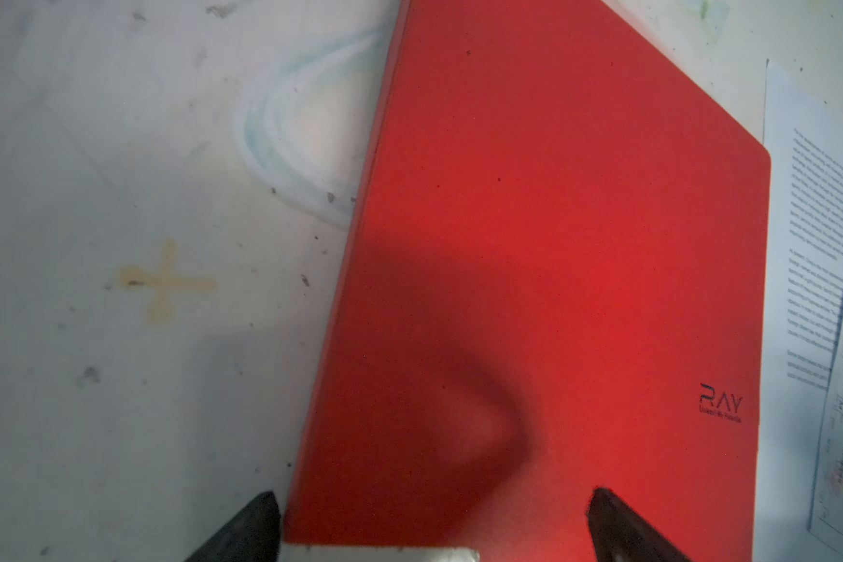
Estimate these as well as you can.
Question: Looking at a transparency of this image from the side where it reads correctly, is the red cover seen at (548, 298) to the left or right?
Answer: right

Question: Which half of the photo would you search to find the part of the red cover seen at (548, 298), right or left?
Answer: right

